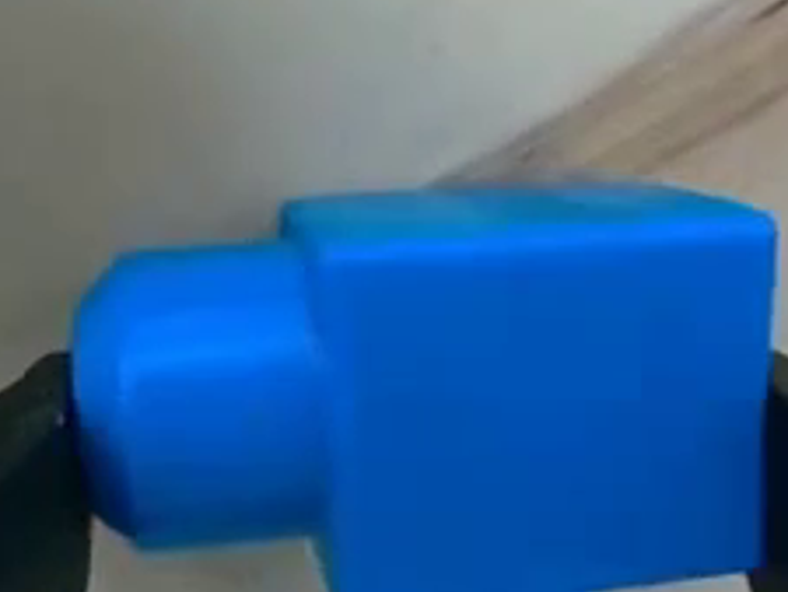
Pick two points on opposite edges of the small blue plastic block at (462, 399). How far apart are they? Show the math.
Physical size ≈ 5.7 cm
Endpoints: (76, 424), (768, 380)
Apparent size = √((768 - 76)² + (424 - 380)²) = 693 px
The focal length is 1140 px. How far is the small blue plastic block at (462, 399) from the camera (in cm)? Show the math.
Distance from the camera = focal length · physical size / apparent size = 1140 · 5.7 / 693 = 9.4 cm
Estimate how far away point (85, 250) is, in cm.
11.5
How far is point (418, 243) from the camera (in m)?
0.089
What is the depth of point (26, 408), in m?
0.091
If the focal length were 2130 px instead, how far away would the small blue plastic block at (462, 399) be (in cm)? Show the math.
Distance from the camera = focal length · physical size / apparent size = 2130 · 5.7 / 693 = 17.5 cm
